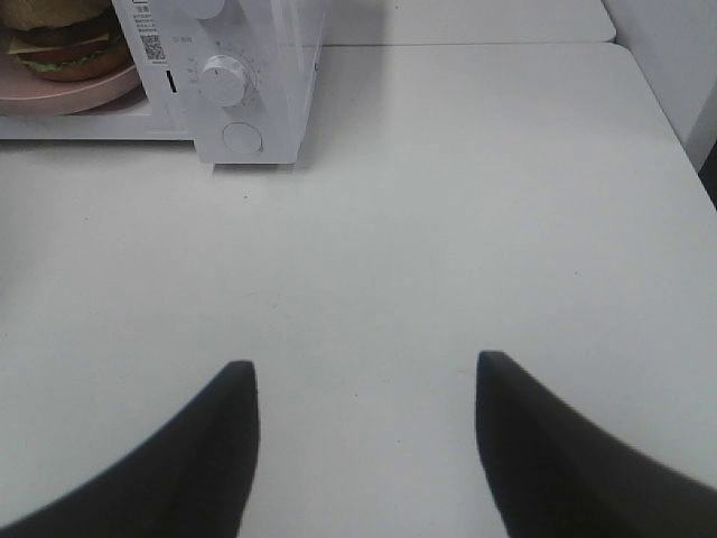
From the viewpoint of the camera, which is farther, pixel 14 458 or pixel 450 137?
pixel 450 137

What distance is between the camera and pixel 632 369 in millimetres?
395

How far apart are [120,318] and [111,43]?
24.9 centimetres

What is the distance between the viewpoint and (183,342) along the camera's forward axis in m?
0.420

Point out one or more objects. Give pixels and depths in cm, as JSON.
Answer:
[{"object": "burger", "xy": [62, 39], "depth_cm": 48.3}]

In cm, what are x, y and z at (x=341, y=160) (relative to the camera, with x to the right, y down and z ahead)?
(-1.8, -8.7, 55.0)

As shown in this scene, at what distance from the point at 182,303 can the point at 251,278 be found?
5.7 centimetres

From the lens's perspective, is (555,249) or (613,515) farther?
(555,249)

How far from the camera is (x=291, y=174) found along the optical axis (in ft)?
1.764

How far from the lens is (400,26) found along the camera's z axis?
721 mm

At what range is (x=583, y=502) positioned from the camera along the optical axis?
0.070 meters

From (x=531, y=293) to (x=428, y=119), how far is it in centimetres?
23.7

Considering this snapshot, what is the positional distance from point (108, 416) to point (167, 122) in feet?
0.812

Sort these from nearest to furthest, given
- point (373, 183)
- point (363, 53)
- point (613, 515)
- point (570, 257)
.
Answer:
point (613, 515), point (570, 257), point (373, 183), point (363, 53)

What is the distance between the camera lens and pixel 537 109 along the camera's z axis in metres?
0.598

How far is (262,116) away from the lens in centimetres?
47.6

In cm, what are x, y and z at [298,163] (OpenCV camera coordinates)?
(-5.9, -8.4, 54.8)

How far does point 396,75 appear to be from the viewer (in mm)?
648
